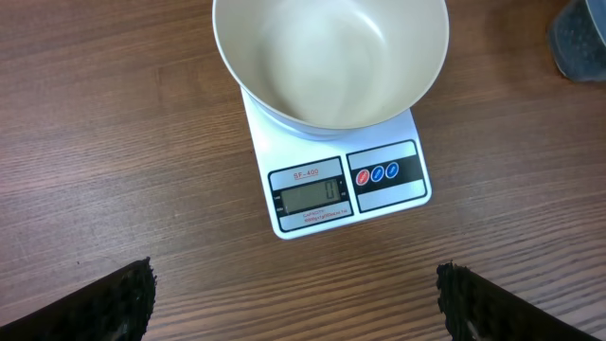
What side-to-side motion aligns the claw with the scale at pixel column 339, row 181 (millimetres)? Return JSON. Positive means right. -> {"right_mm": 33}
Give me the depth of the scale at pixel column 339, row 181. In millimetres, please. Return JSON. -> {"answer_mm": 278}
